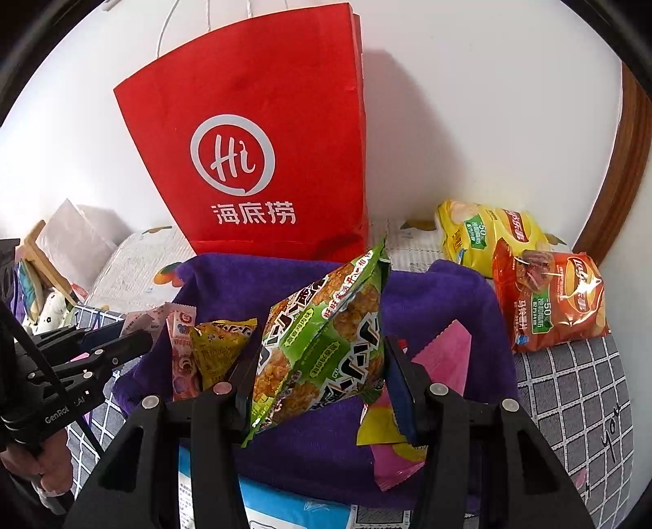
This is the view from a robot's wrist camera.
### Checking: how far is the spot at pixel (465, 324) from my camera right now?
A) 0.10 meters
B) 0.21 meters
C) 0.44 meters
B)

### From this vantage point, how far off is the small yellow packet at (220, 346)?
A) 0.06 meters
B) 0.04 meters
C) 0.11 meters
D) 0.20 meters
D)

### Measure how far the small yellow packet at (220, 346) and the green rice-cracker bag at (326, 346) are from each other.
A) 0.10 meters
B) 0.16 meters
B)

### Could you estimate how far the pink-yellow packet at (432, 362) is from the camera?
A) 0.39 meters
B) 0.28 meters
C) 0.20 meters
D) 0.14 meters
D)

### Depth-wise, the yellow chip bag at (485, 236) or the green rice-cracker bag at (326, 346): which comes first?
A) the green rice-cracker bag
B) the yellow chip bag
A)

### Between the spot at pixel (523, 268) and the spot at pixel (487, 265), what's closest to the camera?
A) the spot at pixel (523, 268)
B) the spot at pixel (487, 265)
A)

